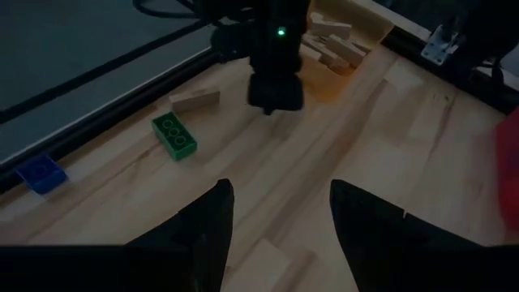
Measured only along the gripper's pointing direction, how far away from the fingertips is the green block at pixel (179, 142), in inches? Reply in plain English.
The forward offset of the green block at pixel (179, 142) from the gripper's fingertips along the tool axis is 9.2 inches.
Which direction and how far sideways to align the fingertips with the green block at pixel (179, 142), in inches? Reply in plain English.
Measured sideways from the fingers, the position of the green block at pixel (179, 142) is 4.7 inches left.
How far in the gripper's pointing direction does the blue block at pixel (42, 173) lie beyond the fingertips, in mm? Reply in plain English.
To be level with the blue block at pixel (42, 173), the gripper must still advance 162 millimeters.
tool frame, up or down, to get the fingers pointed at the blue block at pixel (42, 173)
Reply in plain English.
In the tool frame, the vertical direction toward the blue block at pixel (42, 173) is down.
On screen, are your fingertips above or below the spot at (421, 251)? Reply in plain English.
The fingertips appear above the spot at (421, 251) in the image.
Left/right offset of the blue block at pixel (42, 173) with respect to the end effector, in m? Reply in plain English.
Relative to the jaws, the side-to-side position of the blue block at pixel (42, 173) is 0.252 meters left.
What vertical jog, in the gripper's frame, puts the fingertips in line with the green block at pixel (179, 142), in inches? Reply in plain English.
In the gripper's own frame, the vertical correction needed to align with the green block at pixel (179, 142) is 2.2 inches down.
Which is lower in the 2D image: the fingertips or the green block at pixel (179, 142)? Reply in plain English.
The fingertips are lower in the 2D image.
